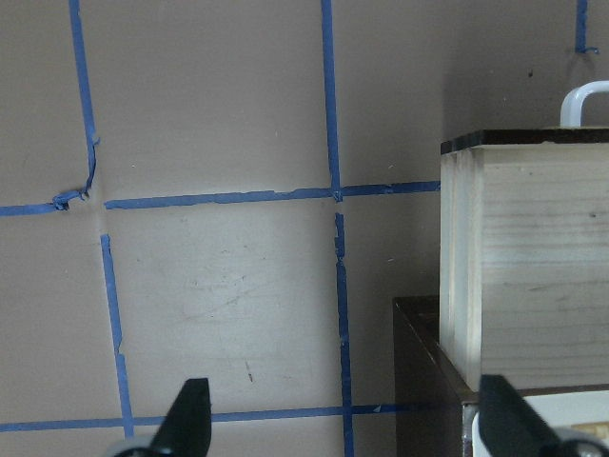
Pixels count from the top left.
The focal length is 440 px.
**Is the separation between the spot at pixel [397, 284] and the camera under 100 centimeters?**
Yes

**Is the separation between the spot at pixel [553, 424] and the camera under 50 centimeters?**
Yes

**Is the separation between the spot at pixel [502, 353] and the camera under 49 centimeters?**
Yes

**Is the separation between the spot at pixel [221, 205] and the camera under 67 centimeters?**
Yes

